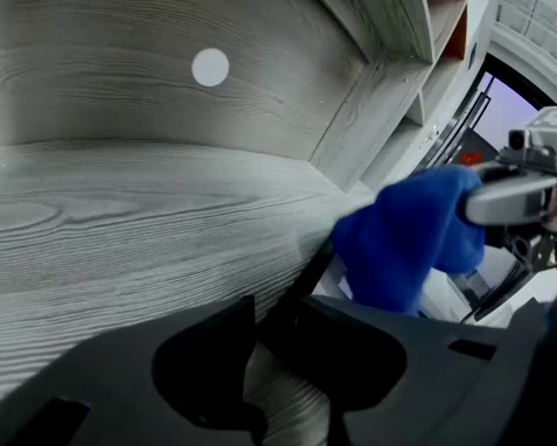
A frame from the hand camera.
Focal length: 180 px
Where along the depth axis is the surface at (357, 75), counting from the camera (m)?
0.296 meters
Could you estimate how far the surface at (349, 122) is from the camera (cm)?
34.2 centimeters
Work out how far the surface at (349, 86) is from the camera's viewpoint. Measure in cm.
31.4 centimeters
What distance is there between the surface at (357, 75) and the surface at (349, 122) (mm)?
110 millimeters
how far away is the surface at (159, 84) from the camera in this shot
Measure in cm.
14.9 centimeters
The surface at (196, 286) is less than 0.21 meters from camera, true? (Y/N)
Y
